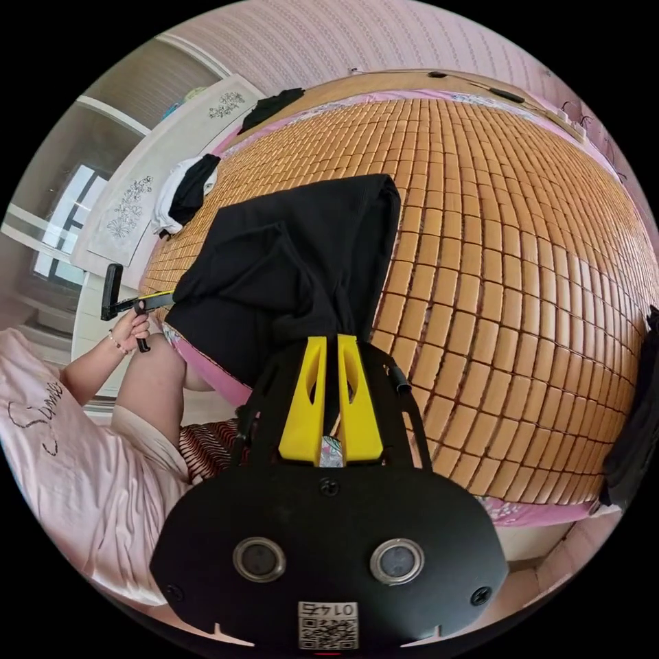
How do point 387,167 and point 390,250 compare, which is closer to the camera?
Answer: point 390,250
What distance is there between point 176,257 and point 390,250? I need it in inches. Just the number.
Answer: 25.6
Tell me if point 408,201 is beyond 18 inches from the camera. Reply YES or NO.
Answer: NO
